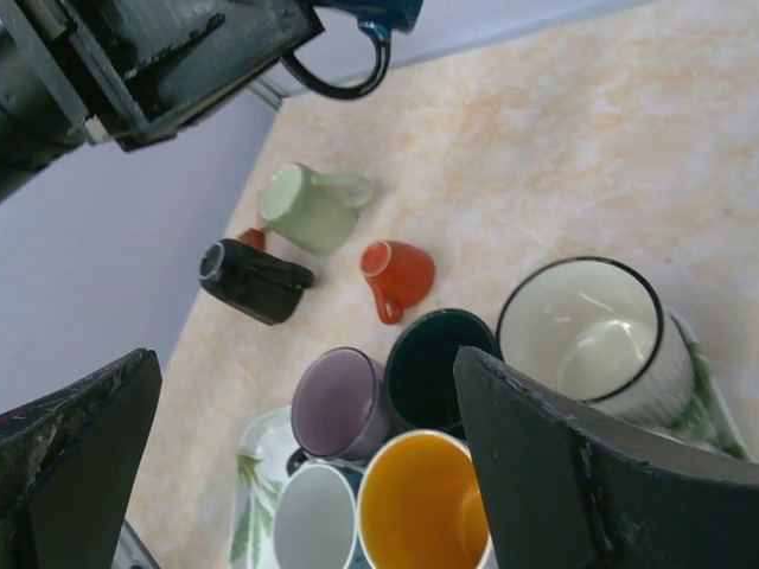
Say the depth of the yellow-lined mug at [422, 520]. 0.329 meters
Not the length, the width: how wide is the orange mug at [399, 266]? 0.066 meters
Tell me: the orange mug at [399, 266] or the tray at [702, 427], which is nearer the camera? the tray
